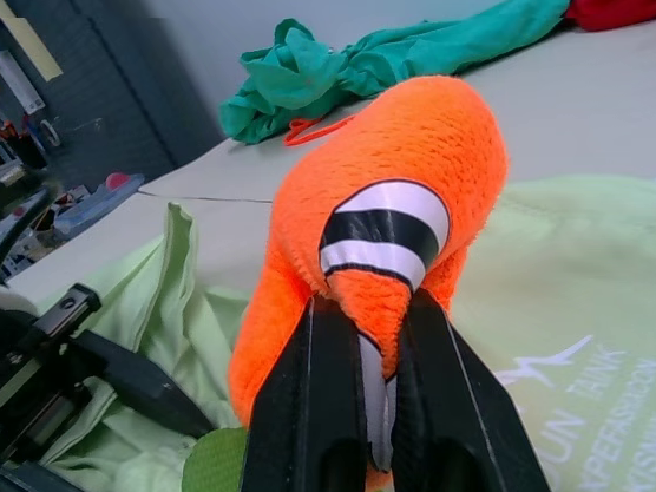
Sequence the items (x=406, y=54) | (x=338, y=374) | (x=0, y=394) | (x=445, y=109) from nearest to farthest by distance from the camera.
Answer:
(x=338, y=374) < (x=445, y=109) < (x=0, y=394) < (x=406, y=54)

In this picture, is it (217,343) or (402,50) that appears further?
(402,50)

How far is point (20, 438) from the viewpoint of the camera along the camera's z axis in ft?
0.551

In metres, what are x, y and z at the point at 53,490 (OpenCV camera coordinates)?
(-0.087, 0.077, 0.143)

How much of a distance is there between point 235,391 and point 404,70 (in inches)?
18.31

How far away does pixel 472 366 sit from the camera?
67 mm

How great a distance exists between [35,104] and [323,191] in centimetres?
139.8

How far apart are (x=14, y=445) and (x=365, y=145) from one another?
171mm

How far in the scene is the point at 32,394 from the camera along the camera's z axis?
6.83 inches

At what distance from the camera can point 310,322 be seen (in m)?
0.073

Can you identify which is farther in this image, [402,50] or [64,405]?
[402,50]

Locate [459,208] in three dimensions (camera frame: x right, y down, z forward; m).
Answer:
(0.024, -0.007, 0.085)

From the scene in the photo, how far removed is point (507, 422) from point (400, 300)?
0.023 metres

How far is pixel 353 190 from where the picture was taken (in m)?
0.080

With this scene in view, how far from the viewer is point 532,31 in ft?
1.554

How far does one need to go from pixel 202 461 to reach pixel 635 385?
111 millimetres

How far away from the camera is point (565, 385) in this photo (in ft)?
0.424

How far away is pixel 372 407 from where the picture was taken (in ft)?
0.233

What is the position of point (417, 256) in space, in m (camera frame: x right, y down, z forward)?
(0.014, 0.002, 0.075)

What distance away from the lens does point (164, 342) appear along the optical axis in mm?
196

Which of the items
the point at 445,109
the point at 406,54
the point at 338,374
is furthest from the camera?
the point at 406,54

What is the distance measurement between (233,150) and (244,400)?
22.58 inches

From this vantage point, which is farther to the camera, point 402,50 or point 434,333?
point 402,50
